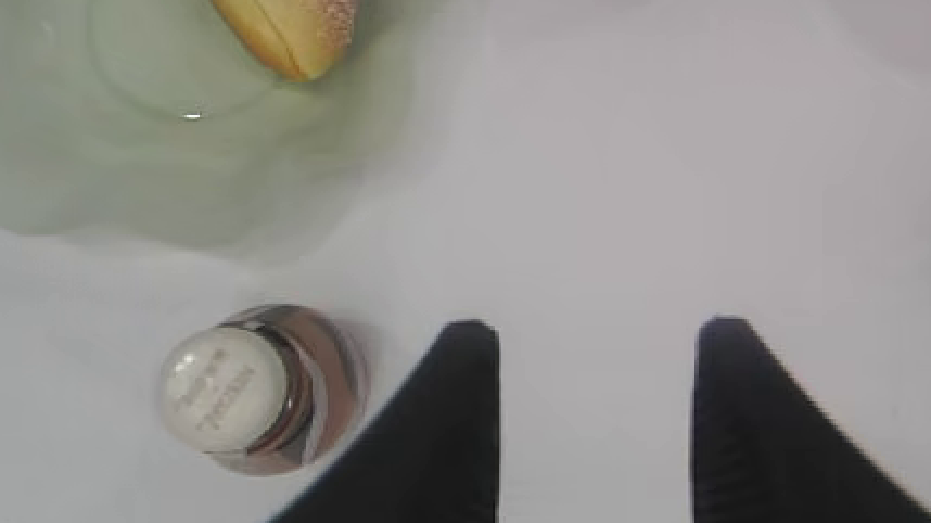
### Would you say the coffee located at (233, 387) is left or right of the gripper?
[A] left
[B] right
[A] left

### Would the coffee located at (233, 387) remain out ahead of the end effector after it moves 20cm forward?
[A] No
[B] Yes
[A] No

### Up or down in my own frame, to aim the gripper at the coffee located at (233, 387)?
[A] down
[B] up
[A] down

